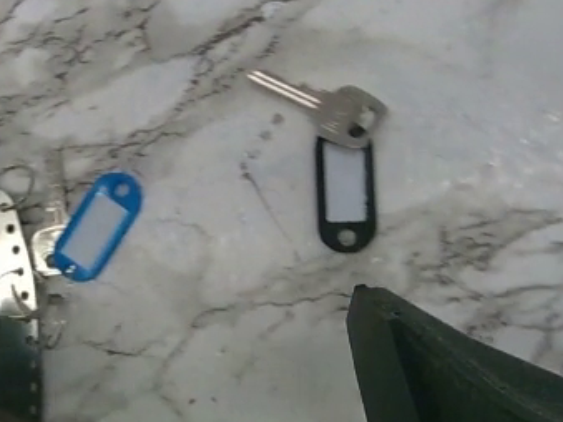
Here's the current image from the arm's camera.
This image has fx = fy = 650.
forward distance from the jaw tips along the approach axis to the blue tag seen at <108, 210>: 10cm.
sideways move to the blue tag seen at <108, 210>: 3cm to the left.
